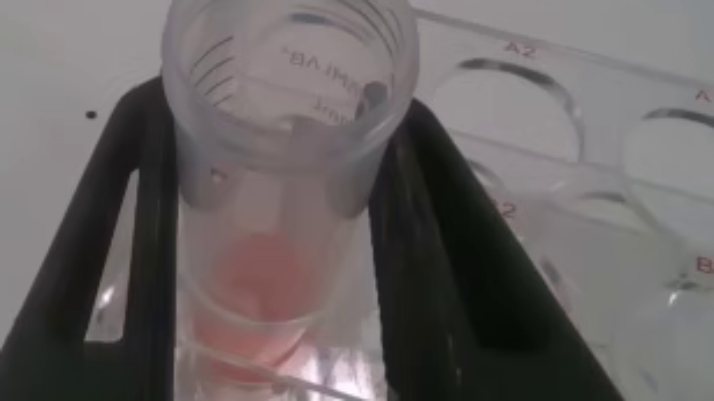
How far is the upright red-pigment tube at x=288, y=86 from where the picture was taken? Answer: 5.2 inches
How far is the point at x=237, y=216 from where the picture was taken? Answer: 4.5 inches
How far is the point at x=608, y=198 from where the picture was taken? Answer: 8.4 inches
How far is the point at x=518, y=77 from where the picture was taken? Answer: 9.3 inches
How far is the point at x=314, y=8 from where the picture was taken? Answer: 4.7 inches
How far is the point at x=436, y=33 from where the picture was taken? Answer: 9.3 inches
